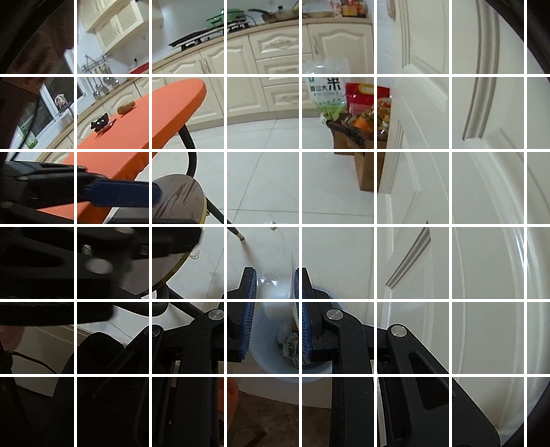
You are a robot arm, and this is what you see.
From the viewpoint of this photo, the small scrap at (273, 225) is 100 centimetres away.
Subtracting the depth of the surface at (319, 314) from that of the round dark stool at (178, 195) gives 42 centimetres.
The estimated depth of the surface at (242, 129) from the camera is 165 centimetres.
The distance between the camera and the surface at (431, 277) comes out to 22 centimetres.
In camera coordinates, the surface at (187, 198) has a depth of 48 centimetres.
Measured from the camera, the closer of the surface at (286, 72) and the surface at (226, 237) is the surface at (226, 237).
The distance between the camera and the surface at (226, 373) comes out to 63 centimetres.
